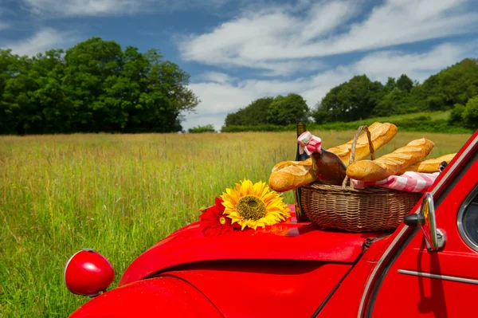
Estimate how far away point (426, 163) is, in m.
1.735
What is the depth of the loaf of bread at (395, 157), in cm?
142.9
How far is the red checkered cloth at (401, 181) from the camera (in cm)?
135.8
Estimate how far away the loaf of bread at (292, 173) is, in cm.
144.3
